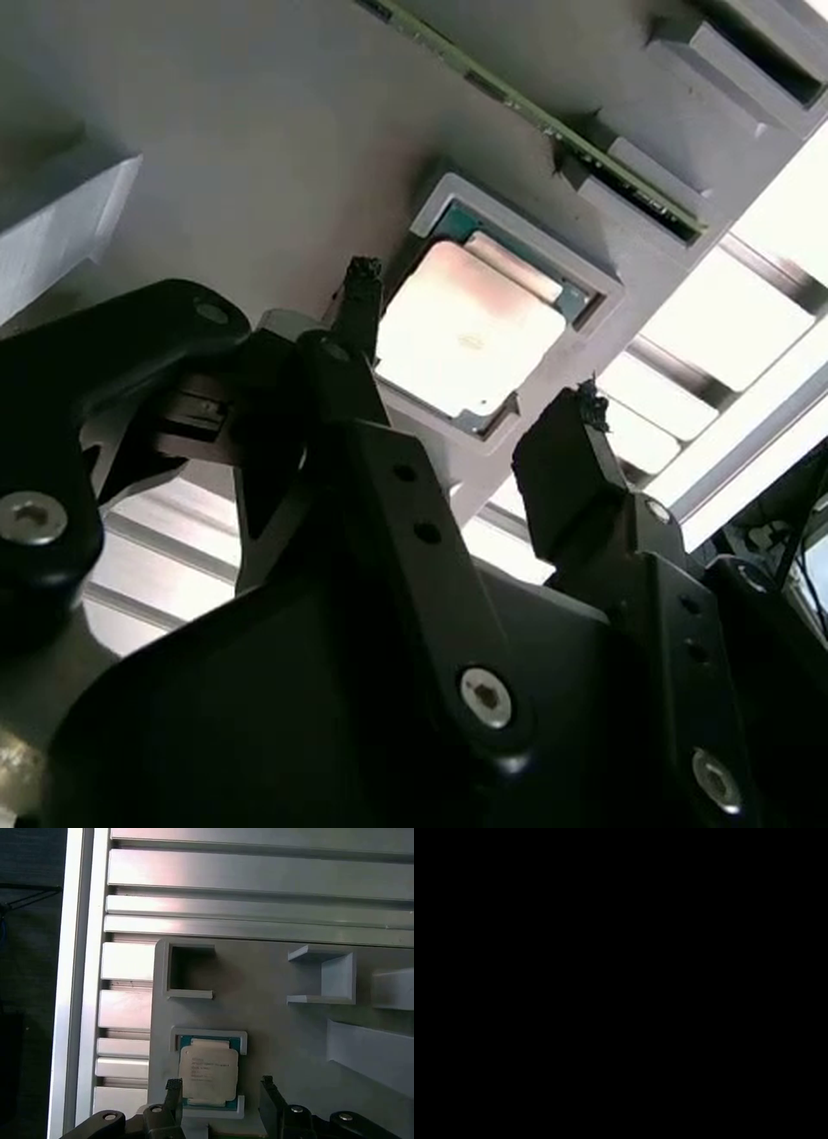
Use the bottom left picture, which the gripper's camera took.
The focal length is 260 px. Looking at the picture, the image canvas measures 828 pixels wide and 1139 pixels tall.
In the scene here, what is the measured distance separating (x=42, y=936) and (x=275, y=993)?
1188mm

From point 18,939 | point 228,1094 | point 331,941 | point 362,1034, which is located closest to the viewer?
point 362,1034

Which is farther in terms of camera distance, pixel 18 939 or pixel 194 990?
pixel 18 939

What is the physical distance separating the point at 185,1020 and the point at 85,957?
100 mm

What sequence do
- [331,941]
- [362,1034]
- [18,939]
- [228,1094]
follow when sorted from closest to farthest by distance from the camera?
1. [362,1034]
2. [228,1094]
3. [331,941]
4. [18,939]

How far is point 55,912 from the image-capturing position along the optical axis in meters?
1.098

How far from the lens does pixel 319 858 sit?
220mm

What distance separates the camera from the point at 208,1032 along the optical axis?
0.193 metres

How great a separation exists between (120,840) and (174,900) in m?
0.071

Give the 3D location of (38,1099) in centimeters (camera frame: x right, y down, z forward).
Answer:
(-69.3, 46.9, 105.6)

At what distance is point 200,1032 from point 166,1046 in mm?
32

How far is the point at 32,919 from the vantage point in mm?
1099

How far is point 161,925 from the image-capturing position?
21.5 centimetres

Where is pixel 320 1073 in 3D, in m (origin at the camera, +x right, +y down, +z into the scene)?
(0.091, 0.070, 0.203)

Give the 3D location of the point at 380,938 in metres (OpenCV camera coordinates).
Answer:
(0.147, -0.040, 0.213)

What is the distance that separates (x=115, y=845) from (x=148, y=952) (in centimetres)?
10.0

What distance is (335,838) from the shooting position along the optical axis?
21.6cm

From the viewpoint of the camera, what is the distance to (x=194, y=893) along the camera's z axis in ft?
0.712

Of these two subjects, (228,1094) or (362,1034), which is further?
(228,1094)

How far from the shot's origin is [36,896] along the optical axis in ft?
3.305

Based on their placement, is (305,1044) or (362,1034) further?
(305,1044)

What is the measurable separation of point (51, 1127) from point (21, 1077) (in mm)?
1099

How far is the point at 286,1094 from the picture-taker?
202 mm
